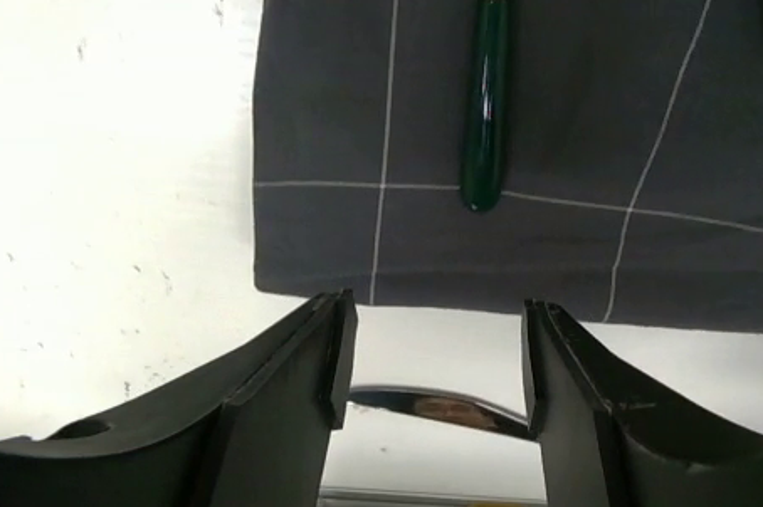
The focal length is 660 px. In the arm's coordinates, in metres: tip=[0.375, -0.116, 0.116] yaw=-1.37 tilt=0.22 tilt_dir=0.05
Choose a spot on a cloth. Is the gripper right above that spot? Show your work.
Cloth: pixel (674, 198)
Where the gripper would land: (435, 111)
Offset right in the picture ≈ 0.090 m
Offset up in the picture ≈ -0.038 m
Picture right, in the arm's axes = (cos(yaw), sin(yaw)) = (cos(-1.37), sin(-1.37)) = (0.199, -0.980)
Picture up, in the arm's axes = (-sin(yaw), cos(yaw)) = (0.980, 0.199)
Move = offset right × picture right + offset up × picture up = 0.090 × (0.199, -0.980) + (-0.038) × (0.980, 0.199) = (-0.019, -0.096) m
Goal = tip + move = (0.375, -0.116) + (-0.019, -0.096) = (0.356, -0.212) m
Length of the move = √((-0.019)² + (-0.096)²) = 0.098 m
Lined up (within 0.02 m)? 0.098 ≥ 0.02, so no
